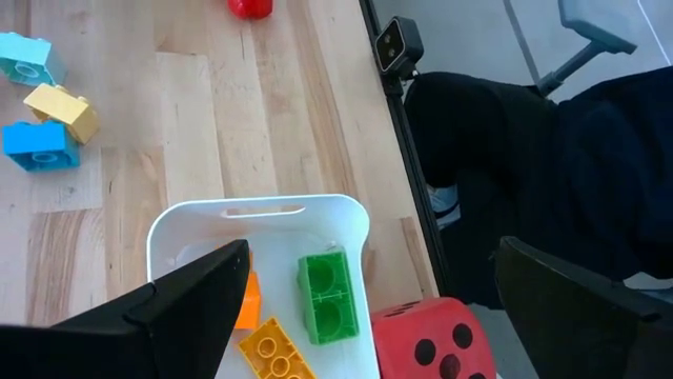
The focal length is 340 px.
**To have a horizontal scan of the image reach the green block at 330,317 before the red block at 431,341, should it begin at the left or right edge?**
left

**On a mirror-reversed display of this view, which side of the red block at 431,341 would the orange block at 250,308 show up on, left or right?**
right

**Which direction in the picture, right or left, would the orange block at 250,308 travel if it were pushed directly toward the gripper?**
right

